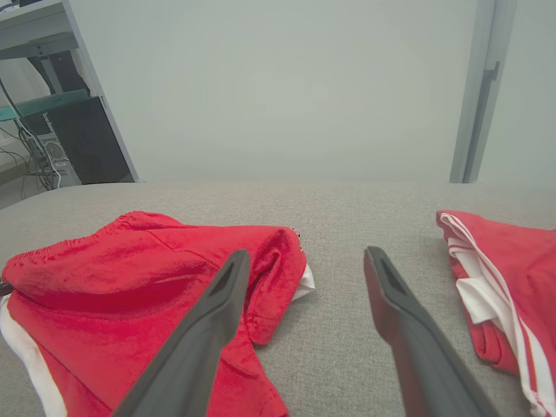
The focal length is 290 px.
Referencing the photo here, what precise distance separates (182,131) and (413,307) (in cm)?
90.0

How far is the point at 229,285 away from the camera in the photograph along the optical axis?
8.7cm

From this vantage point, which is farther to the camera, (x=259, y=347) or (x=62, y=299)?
(x=62, y=299)

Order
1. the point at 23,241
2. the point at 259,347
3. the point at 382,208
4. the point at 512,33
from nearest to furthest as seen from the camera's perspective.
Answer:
the point at 259,347 → the point at 382,208 → the point at 23,241 → the point at 512,33

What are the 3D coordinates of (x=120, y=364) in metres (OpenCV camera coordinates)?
(-0.112, 0.111, 0.201)

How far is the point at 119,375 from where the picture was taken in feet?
0.63

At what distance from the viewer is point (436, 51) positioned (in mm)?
586

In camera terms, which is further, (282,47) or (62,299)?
(282,47)

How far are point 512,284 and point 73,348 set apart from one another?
1.077ft

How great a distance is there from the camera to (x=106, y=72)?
863 millimetres

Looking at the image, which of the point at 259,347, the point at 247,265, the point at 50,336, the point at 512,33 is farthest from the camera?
the point at 512,33

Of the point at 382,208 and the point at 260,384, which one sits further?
the point at 382,208

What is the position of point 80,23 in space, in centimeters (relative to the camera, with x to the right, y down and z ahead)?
(-52.0, -48.7, 81.3)

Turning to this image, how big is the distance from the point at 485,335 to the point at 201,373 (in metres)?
0.19

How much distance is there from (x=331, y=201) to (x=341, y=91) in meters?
0.40

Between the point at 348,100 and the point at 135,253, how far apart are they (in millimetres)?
598

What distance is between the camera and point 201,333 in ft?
0.23

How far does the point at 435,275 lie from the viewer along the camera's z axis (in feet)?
0.77

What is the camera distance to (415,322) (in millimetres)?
69

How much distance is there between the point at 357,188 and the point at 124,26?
74.8cm

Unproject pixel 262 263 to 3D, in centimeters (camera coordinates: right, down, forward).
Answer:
(-1.2, 4.3, 21.8)

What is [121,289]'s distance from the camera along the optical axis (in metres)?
0.23

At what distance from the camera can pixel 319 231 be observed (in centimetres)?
32.1
